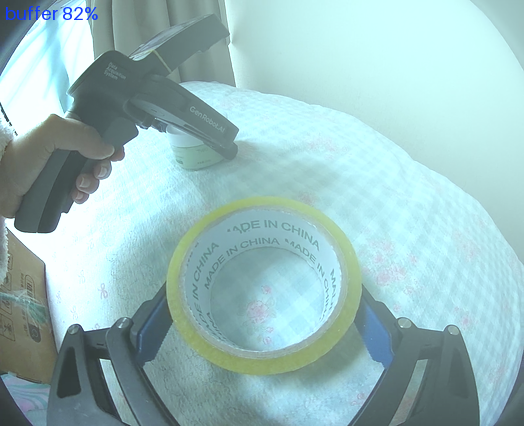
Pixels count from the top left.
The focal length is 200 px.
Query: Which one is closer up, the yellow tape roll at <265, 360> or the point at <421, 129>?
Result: The yellow tape roll at <265, 360>.
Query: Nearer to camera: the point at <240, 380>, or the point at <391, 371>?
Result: The point at <391, 371>.
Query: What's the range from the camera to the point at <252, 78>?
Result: 55.7 centimeters.
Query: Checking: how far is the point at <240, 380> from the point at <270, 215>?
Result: 10.6 centimeters.
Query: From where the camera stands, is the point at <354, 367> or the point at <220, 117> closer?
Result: The point at <354, 367>.
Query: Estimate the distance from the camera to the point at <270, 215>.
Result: 12.0 centimeters.
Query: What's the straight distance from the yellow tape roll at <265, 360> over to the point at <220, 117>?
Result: 15.6 centimeters.
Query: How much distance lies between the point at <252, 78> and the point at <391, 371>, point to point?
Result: 75.5 centimeters.
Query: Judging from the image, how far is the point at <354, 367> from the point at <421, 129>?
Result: 42.8 centimeters.
